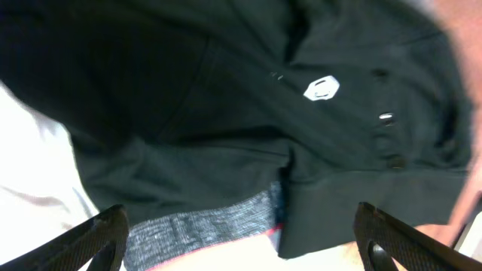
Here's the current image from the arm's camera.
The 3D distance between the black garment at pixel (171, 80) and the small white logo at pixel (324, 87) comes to 11.5 cm.
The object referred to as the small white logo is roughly 2.9 cm long.
